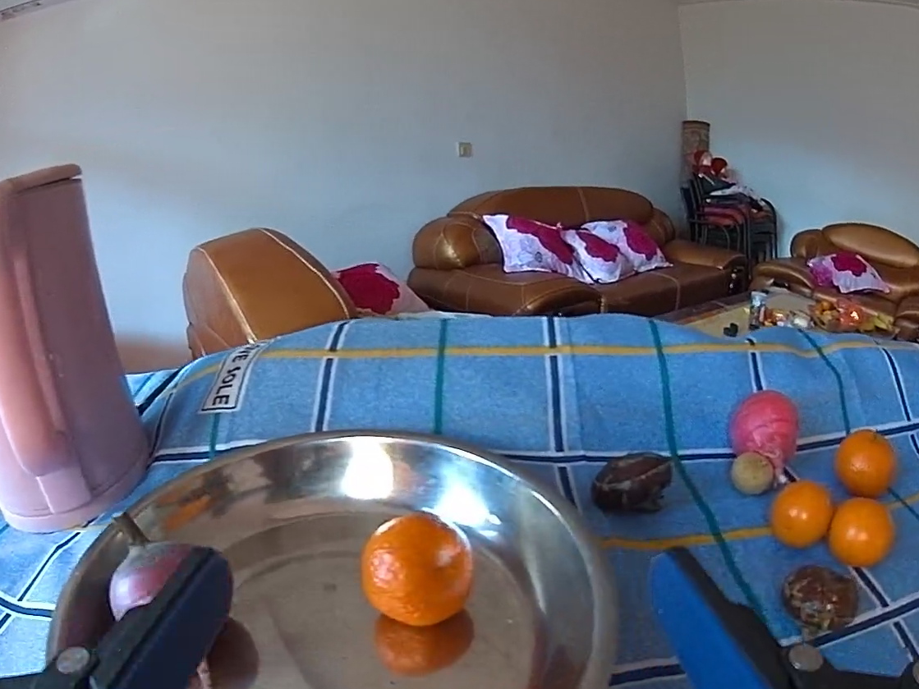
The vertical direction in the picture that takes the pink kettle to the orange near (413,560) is down.
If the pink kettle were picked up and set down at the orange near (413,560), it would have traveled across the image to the right.
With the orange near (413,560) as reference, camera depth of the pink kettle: farther.
